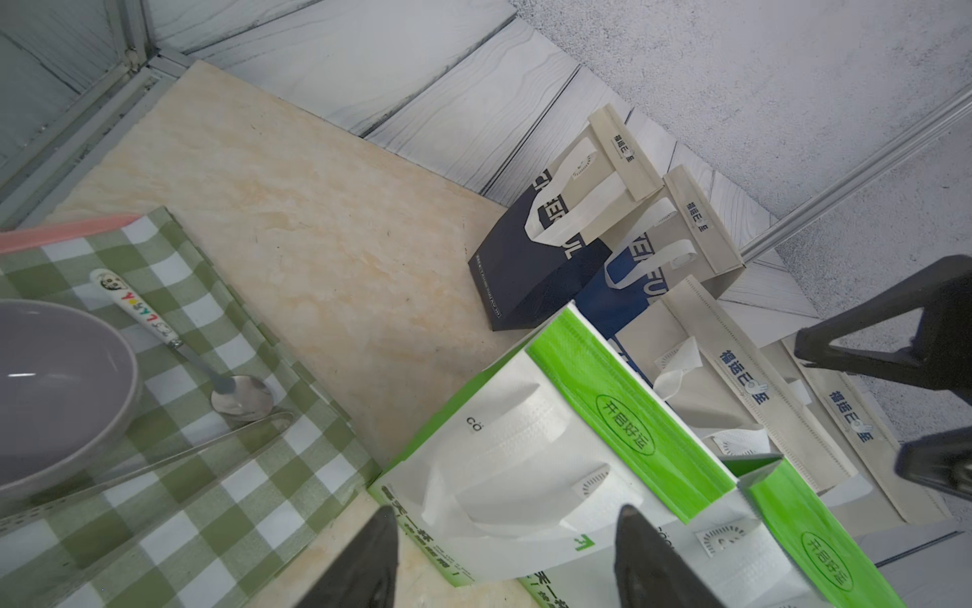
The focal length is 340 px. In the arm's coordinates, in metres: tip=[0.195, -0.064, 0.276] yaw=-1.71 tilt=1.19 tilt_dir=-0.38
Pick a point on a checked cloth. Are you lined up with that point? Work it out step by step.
Checked cloth: pixel (220, 490)
Going straight down, the gripper lands at: (338, 571)
Error right in the picture ≈ -0.095 m
Error up in the picture ≈ 0.043 m
Picture right, in the arm's axes = (cos(yaw), sin(yaw)) = (cos(-1.71), sin(-1.71)) = (-0.139, -0.990)
Picture up, in the arm's axes = (-sin(yaw), cos(yaw)) = (0.990, -0.139)
Move = error right · picture right + error up · picture up = -0.095 · (-0.139, -0.990) + 0.043 · (0.990, -0.139) = (0.056, 0.088) m
Target = tip + move = (0.195, -0.064) + (0.056, 0.088) = (0.251, 0.024) m
Distance to move = √(0.056² + 0.088²) = 0.104 m
Lined up (within 0.02 m)? 0.104 ≥ 0.02, so no
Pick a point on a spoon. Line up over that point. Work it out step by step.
Spoon: pixel (173, 343)
Going straight down, the gripper lands at: (338, 571)
Error right in the picture ≈ -0.165 m
Error up in the picture ≈ 0.138 m
Picture right, in the arm's axes = (cos(yaw), sin(yaw)) = (cos(-1.71), sin(-1.71)) = (-0.139, -0.990)
Picture up, in the arm's axes = (-sin(yaw), cos(yaw)) = (0.990, -0.139)
Move = error right · picture right + error up · picture up = -0.165 · (-0.139, -0.990) + 0.138 · (0.990, -0.139) = (0.160, 0.144) m
Target = tip + move = (0.195, -0.064) + (0.160, 0.144) = (0.355, 0.080) m
Distance to move = √(0.160² + 0.144²) = 0.215 m
Lined up to begin with (within 0.02 m)? 0.215 ≥ 0.02, so no
